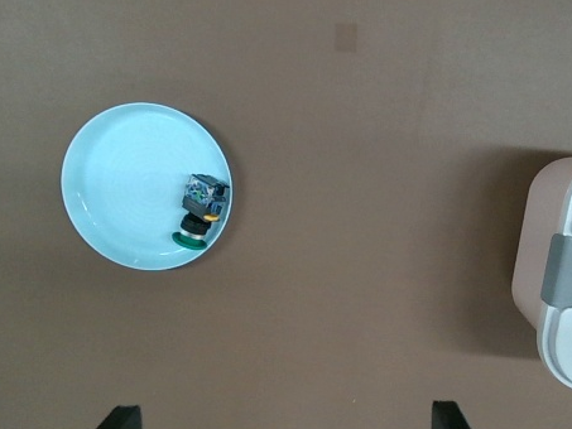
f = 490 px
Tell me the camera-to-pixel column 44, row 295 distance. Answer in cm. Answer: ~59.4 centimetres
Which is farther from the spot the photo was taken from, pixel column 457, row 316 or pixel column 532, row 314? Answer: pixel column 457, row 316
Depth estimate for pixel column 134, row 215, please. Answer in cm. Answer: ~57.0 centimetres
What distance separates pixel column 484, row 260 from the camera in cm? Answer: ~56.4 centimetres
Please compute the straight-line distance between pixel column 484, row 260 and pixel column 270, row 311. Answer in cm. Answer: ~26.1 centimetres
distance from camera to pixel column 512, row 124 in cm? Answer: ~53.3 centimetres
